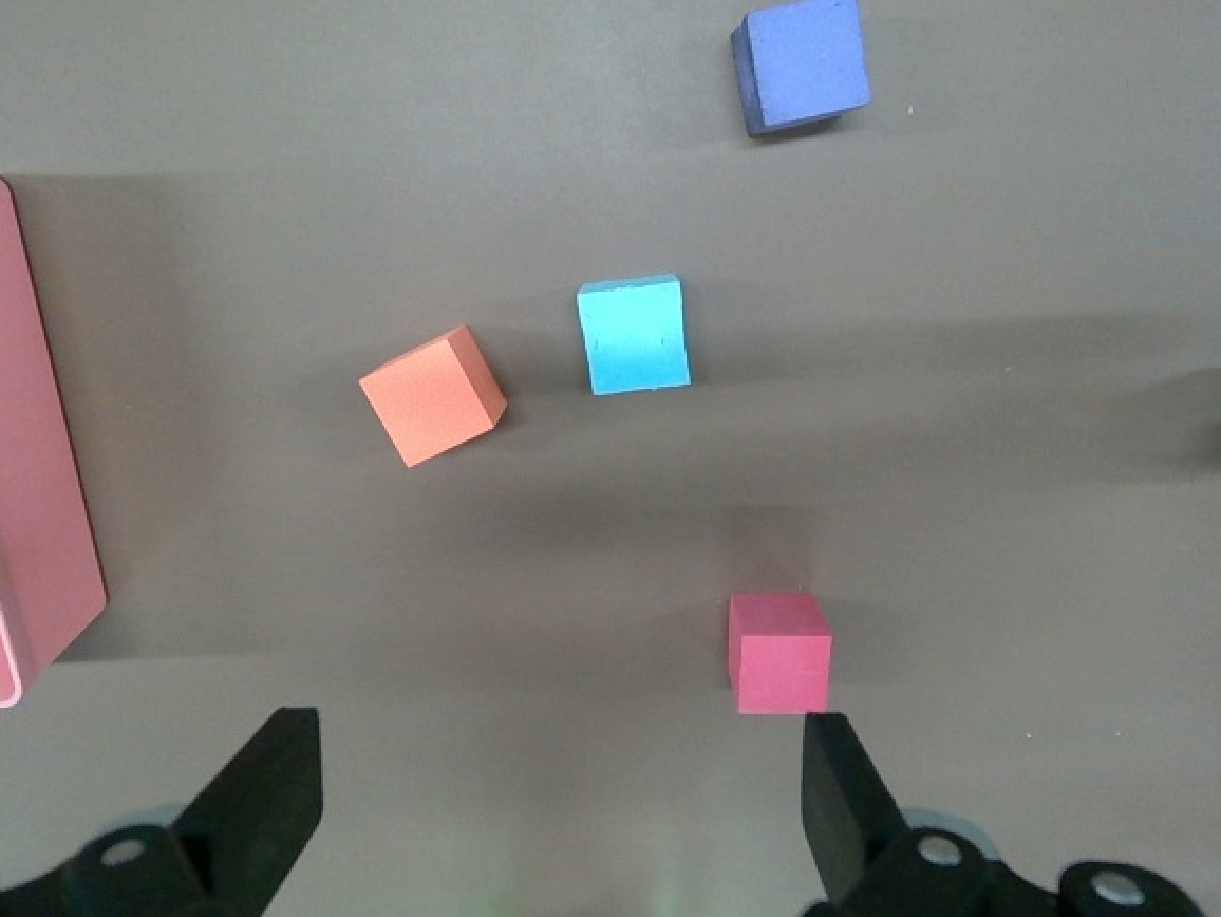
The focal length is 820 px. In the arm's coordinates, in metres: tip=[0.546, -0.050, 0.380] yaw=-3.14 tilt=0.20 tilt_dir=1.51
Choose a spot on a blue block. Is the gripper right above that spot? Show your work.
Blue block: at (795, 51)
Spot straight below the gripper: (605, 366)
Error right in the image ≈ 0.104 m
Error up in the image ≈ 0.169 m
Image right, in the arm's axes = (cos(yaw), sin(yaw)) = (cos(-3.14), sin(-3.14)) = (-1.000, -0.002)
Image up, in the arm's axes = (-sin(yaw), cos(yaw)) = (0.002, -1.000)
Move = error right * image right + error up * image up = 0.104 * (-1.000, -0.002) + 0.169 * (0.002, -1.000) = (-0.104, -0.169) m
Goal = tip + move = (0.546, -0.050) + (-0.104, -0.169) = (0.442, -0.219) m
Length of the move = sqrt((-0.104)^2 + (-0.169)^2) = 0.198 m
Lined up (within 0.02 m)? 0.198 >= 0.02, so no
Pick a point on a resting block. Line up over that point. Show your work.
Resting block: at (776, 628)
Spot straight below the gripper: (605, 366)
Error right in the image ≈ 0.108 m
Error up in the image ≈ -0.181 m
Image right, in the arm's axes = (cos(yaw), sin(yaw)) = (cos(-3.14), sin(-3.14)) = (-1.000, -0.002)
Image up, in the arm's axes = (-sin(yaw), cos(yaw)) = (0.002, -1.000)
Move = error right * image right + error up * image up = 0.108 * (-1.000, -0.002) + (-0.181) * (0.002, -1.000) = (-0.108, 0.181) m
Goal = tip + move = (0.546, -0.050) + (-0.108, 0.181) = (0.438, 0.131) m
Length of the move = sqrt((-0.108)^2 + 0.181^2) = 0.211 m
Lined up before the move (within 0.02 m)? 0.211 >= 0.02, so no
